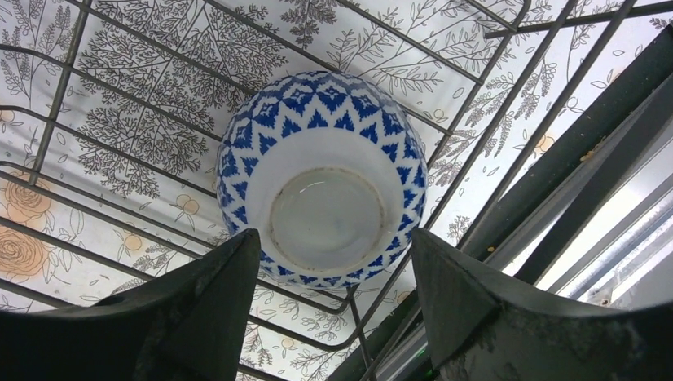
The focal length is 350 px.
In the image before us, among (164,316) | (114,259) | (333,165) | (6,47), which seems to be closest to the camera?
(164,316)

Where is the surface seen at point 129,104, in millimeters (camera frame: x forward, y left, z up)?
(204, 121, 50)

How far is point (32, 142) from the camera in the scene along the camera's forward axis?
0.680 ft

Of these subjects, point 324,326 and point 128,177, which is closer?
point 128,177

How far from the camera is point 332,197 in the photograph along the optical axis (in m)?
0.142

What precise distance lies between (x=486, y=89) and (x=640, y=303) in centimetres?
20.9

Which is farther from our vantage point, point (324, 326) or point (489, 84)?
point (324, 326)

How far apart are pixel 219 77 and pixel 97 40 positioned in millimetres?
72

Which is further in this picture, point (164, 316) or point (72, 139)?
point (72, 139)

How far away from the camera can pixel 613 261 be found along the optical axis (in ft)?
0.825

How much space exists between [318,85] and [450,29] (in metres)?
0.095

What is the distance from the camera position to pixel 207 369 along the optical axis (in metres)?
0.090

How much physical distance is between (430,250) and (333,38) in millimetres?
138

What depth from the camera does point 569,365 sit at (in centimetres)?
5.1

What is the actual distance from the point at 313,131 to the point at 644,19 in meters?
0.211

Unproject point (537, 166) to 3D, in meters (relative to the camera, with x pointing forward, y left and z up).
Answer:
(0.231, -0.132, 0.016)

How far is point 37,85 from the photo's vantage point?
198 millimetres

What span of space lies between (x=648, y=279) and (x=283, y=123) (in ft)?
0.960

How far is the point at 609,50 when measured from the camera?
0.208 meters

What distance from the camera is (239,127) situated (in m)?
0.161

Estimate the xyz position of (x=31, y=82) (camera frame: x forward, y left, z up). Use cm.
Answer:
(19.7, 17.2, 6.1)

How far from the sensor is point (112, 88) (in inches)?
6.98

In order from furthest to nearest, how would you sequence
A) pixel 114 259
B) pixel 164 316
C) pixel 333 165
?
pixel 114 259 → pixel 333 165 → pixel 164 316
